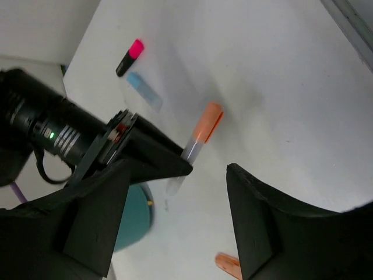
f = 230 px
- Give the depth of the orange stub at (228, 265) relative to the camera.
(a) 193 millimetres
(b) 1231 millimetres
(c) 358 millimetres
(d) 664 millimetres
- c
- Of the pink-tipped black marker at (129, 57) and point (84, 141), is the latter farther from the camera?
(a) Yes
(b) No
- b
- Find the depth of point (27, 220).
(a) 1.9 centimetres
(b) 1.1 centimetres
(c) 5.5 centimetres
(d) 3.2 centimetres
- c
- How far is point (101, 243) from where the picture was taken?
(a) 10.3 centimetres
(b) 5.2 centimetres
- a
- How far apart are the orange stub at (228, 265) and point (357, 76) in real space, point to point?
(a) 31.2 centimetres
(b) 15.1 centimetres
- a
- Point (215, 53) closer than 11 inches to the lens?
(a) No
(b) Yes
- a
